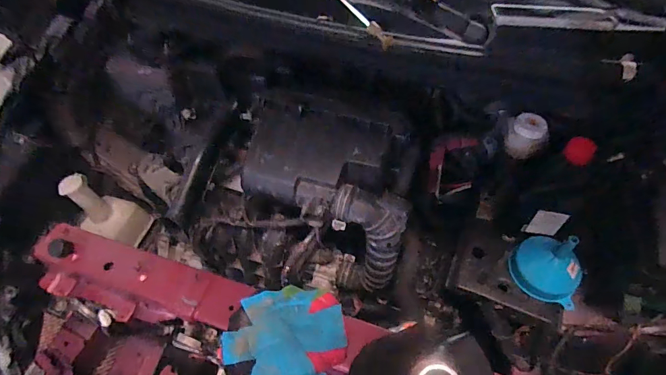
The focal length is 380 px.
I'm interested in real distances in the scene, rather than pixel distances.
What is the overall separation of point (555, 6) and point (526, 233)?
400 mm

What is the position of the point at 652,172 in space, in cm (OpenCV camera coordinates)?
(52.1, -2.5, 61.4)

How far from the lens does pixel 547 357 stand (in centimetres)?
68.2

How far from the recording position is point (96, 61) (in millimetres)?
917

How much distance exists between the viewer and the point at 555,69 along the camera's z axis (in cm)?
67.8

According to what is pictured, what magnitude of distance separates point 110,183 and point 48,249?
40.2cm

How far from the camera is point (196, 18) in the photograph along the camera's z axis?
95.3cm

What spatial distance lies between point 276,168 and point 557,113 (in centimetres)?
53.1

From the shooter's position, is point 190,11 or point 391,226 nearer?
point 391,226

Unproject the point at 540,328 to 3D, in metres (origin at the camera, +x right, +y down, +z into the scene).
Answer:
(0.381, 0.259, 0.692)

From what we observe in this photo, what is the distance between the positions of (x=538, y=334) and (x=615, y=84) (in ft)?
1.491

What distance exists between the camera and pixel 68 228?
0.663 metres

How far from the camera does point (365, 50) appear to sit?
773mm

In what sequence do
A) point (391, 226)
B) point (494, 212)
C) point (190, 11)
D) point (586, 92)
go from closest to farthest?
point (391, 226) → point (586, 92) → point (494, 212) → point (190, 11)

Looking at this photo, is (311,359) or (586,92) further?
(586,92)

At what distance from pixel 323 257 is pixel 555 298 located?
16.71 inches

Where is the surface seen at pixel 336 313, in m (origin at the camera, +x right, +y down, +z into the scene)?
(0.005, 0.179, 0.535)

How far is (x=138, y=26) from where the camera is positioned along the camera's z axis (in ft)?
3.108

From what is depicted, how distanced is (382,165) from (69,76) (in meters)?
0.786

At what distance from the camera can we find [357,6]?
2.130ft

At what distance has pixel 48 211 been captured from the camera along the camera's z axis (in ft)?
2.470

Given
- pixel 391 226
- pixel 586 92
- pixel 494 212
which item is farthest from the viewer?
pixel 494 212

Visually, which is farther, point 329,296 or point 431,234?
point 431,234
